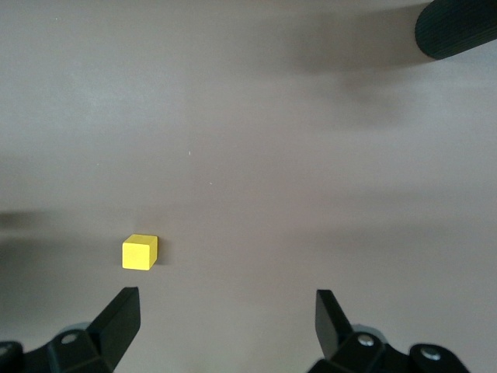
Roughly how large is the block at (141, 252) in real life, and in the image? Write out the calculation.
Actual size ≈ 6.2 cm
Edge pixels: (122, 251), (157, 253)
Size in pixels = √((157 - 122)² + (253 - 251)²) = 35 px
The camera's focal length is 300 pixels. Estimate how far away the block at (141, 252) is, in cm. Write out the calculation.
Distance from the camera = focal length × actual size / size in pixels = 300 × 6.2 / 35 = 53.1 cm
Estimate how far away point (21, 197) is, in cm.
56.7
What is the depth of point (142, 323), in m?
0.616
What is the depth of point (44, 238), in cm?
58.3
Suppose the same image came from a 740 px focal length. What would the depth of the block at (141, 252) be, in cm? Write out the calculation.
Distance from the camera = focal length × actual size / size in pixels = 740 × 6.2 / 35 = 131.1 cm
